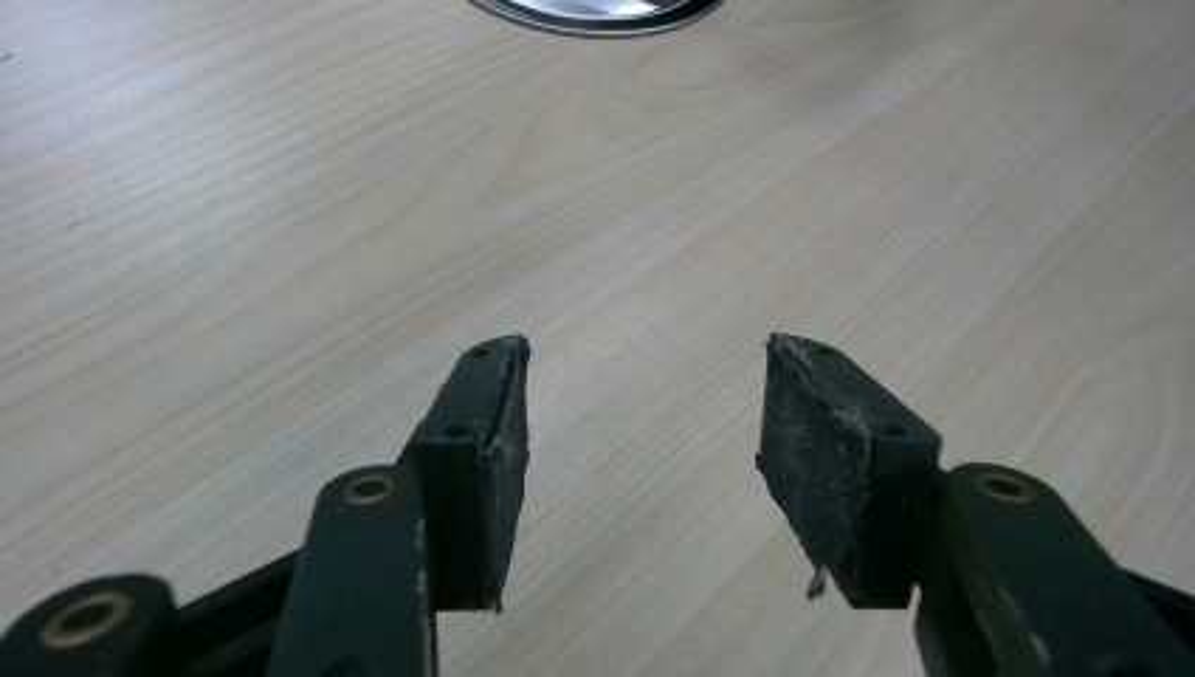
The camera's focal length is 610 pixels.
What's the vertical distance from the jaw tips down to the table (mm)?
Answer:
57 mm
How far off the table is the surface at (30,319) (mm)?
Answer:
0 mm
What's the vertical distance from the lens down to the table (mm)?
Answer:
156 mm
